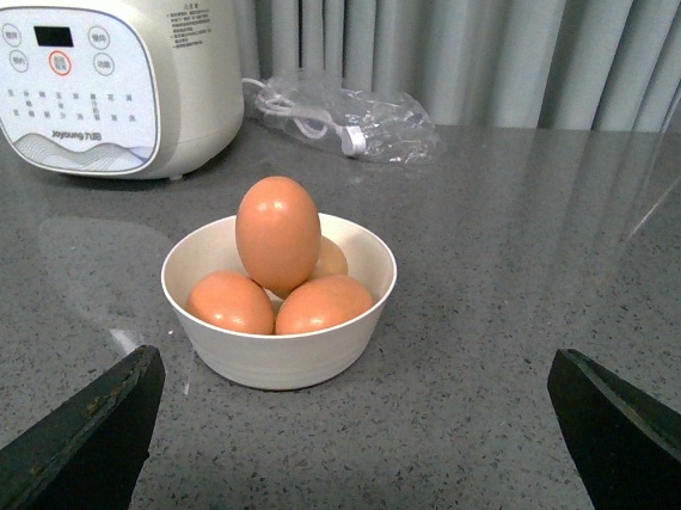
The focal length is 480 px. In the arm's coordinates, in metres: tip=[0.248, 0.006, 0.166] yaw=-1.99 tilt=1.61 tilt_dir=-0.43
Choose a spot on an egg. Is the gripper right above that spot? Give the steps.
Egg: at (277, 234)
Spot straight below the gripper: below the image
Gap right in the image ≈ -0.024 m
Gap up in the image ≈ 0.124 m
Image right, in the arm's axes = (cos(yaw), sin(yaw)) = (cos(-1.99), sin(-1.99)) = (-0.407, -0.913)
Image up, in the arm's axes = (-sin(yaw), cos(yaw)) = (0.913, -0.407)
Move = gap right × image right + gap up × image up = -0.024 × (-0.407, -0.913) + 0.124 × (0.913, -0.407) = (0.123, -0.029) m
New position = tip + move = (0.248, 0.006) + (0.123, -0.029) = (0.371, -0.023) m
Length of the move = √(0.123² + (-0.029)²) = 0.126 m
Lined up (within 0.02 m)? 0.126 ≥ 0.02, so no
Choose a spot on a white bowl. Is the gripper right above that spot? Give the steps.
White bowl: at (274, 362)
Spot straight below the gripper: below the image
Gap right in the image ≈ -0.025 m
Gap up in the image ≈ 0.084 m
Image right, in the arm's axes = (cos(yaw), sin(yaw)) = (cos(-1.99), sin(-1.99)) = (-0.407, -0.913)
Image up, in the arm's axes = (-sin(yaw), cos(yaw)) = (0.913, -0.407)
Move = gap right × image right + gap up × image up = -0.025 × (-0.407, -0.913) + 0.084 × (0.913, -0.407) = (0.087, -0.011) m
New position = tip + move = (0.248, 0.006) + (0.087, -0.011) = (0.335, -0.005) m
Length of the move = √(0.087² + (-0.011)²) = 0.088 m
Lined up (within 0.02 m)? 0.088 ≥ 0.02, so no
